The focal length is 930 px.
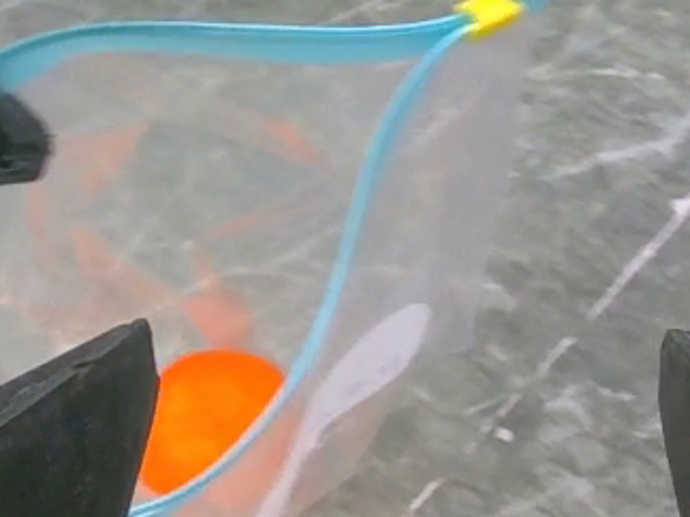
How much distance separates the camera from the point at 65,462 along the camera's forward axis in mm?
120

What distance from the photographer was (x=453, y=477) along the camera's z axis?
0.469 meters

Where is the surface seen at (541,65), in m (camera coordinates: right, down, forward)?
(0.118, -0.116, 0.544)

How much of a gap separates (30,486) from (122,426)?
3.0 centimetres

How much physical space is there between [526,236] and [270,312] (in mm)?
147

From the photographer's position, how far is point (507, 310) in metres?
0.496

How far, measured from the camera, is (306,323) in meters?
0.509

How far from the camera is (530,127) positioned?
53.2 cm

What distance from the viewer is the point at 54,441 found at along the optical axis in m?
0.117

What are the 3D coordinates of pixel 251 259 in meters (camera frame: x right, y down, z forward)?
(-0.051, 0.000, 0.526)

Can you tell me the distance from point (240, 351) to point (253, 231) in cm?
7.0

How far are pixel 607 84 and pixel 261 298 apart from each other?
236mm

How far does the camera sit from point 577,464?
46.3cm

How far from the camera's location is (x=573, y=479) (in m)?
0.461

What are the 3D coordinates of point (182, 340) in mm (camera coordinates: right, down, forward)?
(-86, 44, 513)

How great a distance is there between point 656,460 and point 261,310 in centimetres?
22.2

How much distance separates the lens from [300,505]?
1.549 feet
